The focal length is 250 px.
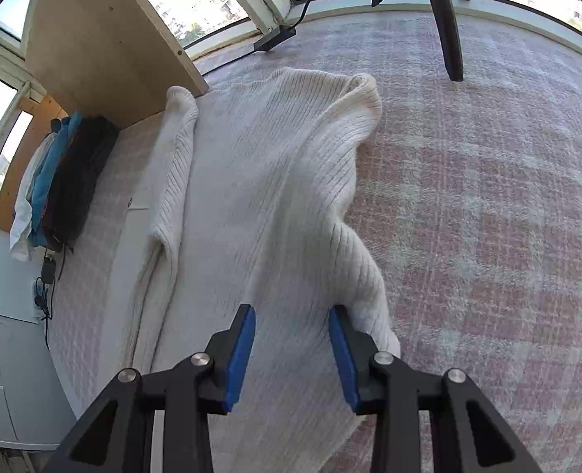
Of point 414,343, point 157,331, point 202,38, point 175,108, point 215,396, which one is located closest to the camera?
point 215,396

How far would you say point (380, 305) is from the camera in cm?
10.4

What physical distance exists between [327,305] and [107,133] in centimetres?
59.5

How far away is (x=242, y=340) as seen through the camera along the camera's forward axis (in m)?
0.093

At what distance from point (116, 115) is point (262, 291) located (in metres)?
0.522

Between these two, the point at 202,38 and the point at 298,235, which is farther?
the point at 202,38

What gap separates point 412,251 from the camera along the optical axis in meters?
0.129

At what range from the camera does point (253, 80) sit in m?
0.257

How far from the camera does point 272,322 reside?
0.462ft

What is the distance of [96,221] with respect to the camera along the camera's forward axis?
0.359 m

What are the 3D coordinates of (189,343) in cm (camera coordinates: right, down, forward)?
(-7.5, 7.8, 16.3)

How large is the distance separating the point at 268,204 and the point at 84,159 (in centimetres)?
49.0

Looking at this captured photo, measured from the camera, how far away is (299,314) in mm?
133

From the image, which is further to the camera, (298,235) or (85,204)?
(85,204)

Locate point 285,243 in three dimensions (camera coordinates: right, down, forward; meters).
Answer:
(-0.003, 0.004, 0.139)

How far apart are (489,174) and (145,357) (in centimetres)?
29.0

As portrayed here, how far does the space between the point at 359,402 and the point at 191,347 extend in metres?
0.139

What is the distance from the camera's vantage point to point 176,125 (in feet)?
0.815

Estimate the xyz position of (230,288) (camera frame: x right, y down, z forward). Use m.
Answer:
(-0.041, 0.035, 0.165)

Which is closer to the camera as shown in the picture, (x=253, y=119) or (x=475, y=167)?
(x=475, y=167)

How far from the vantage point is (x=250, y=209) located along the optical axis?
0.590ft

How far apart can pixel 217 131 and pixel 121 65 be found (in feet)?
0.830

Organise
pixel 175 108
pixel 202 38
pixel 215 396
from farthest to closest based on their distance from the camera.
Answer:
pixel 202 38 → pixel 175 108 → pixel 215 396
